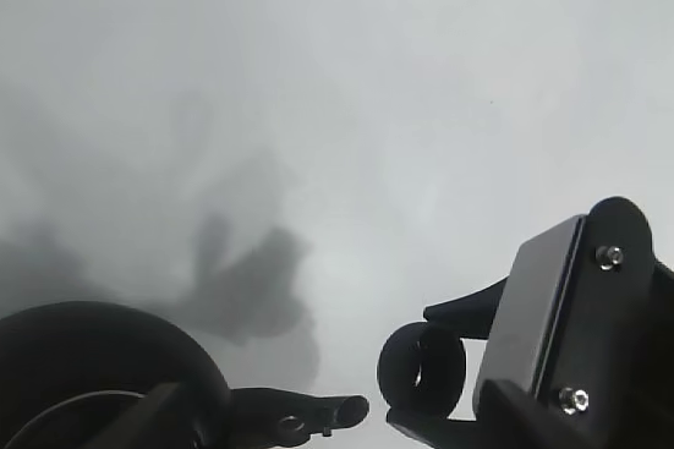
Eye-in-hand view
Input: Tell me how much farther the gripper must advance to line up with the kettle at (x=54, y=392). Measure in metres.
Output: 0.088 metres.
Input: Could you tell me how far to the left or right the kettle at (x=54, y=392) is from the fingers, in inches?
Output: Left: 3.9 inches.
